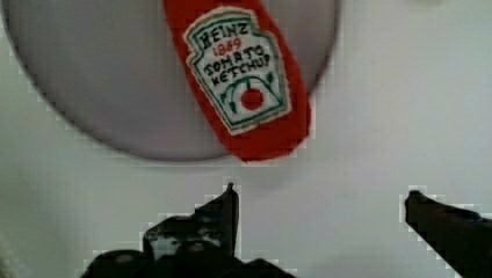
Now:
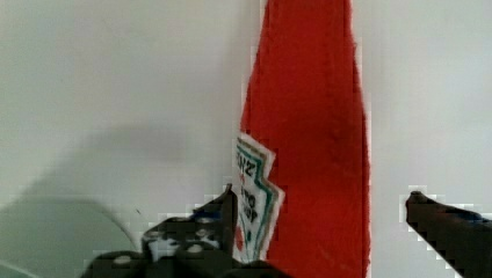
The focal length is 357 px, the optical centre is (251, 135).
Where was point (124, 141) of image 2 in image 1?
out of view
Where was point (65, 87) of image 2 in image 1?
out of view
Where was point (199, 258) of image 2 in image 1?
on the gripper
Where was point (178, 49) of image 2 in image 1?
out of view
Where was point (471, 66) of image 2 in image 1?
out of view
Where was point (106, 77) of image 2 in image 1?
out of view
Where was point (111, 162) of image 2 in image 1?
out of view
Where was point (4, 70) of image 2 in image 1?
out of view
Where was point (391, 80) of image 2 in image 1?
out of view
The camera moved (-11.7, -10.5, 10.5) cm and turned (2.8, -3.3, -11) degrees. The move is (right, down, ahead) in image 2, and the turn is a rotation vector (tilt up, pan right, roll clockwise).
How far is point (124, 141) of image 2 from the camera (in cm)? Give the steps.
In image 1: out of view, so can't triangulate
Depth: about 19.7 cm
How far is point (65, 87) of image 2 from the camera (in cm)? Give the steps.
In image 1: out of view, so can't triangulate
Depth: about 19.8 cm
